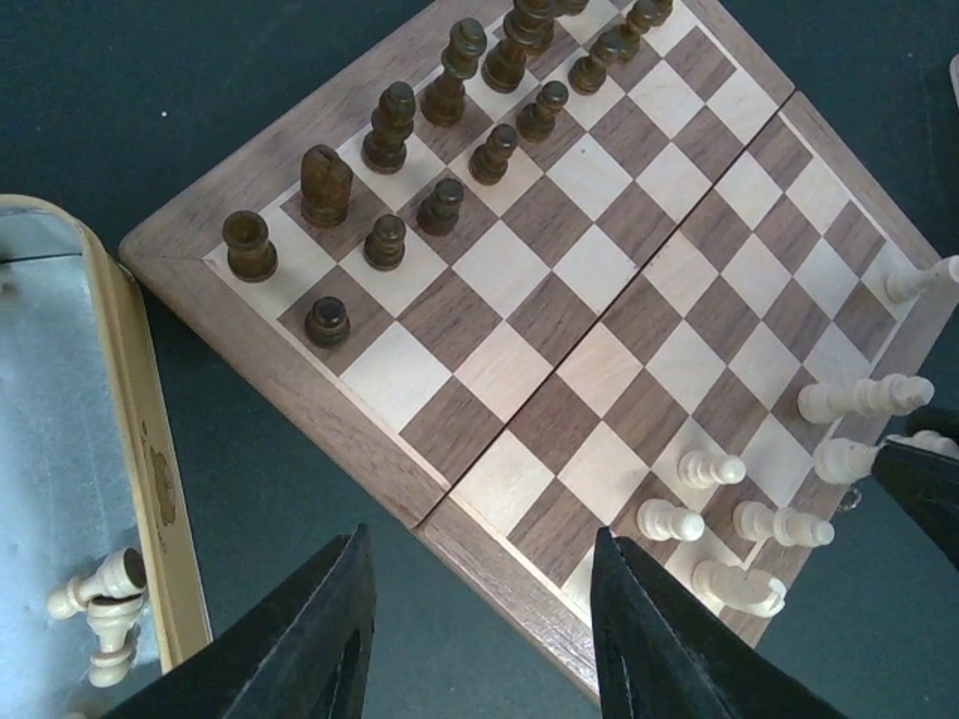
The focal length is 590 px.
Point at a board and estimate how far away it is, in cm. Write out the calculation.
Pixel: (648, 246)
Opposite edges: (351, 68), (826, 516)
Size in pixels = sqrt((826 - 351)**2 + (516 - 68)**2) = 653 px
Real size ~ 28.3 cm
Depth = focal length * real size / size in pixels = 590 * 28.3 / 653 = 25.6 cm
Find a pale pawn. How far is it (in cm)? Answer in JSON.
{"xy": [661, 520], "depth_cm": 22.7}
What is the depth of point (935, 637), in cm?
30.3
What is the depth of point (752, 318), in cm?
27.0
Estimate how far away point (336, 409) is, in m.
0.211
